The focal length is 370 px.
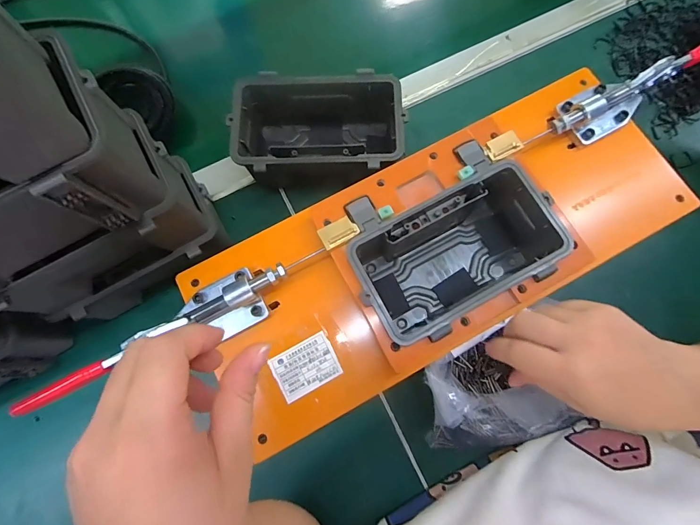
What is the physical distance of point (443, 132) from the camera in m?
0.451

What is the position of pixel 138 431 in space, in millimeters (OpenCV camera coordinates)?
(-81, 65, 147)

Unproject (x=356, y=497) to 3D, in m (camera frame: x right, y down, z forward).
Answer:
(0.007, 0.231, 0.371)

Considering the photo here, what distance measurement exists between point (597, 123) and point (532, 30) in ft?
0.694

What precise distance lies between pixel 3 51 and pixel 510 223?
0.373m

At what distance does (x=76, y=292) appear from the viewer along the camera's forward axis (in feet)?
1.092

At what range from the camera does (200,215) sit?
35.0 centimetres

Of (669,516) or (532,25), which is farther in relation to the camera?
(532,25)

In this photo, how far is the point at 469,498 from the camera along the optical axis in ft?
0.944

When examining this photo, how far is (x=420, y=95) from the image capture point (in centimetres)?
45.0

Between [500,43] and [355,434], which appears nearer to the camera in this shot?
[355,434]

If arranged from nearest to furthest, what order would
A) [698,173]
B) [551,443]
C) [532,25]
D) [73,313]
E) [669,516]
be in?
[669,516]
[551,443]
[73,313]
[698,173]
[532,25]

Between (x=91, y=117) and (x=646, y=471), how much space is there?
419 mm

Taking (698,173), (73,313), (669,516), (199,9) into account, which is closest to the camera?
(669,516)

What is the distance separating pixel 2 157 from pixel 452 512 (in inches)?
14.17

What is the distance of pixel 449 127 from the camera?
449mm

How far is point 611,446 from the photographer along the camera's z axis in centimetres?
27.8

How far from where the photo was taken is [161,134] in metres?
0.451

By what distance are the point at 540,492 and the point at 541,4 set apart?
720 mm

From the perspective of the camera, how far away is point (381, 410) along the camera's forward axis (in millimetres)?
379

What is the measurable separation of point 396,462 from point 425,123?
0.386 metres

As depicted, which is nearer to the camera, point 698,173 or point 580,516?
point 580,516

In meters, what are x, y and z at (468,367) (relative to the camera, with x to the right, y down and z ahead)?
(0.108, 0.095, 0.332)
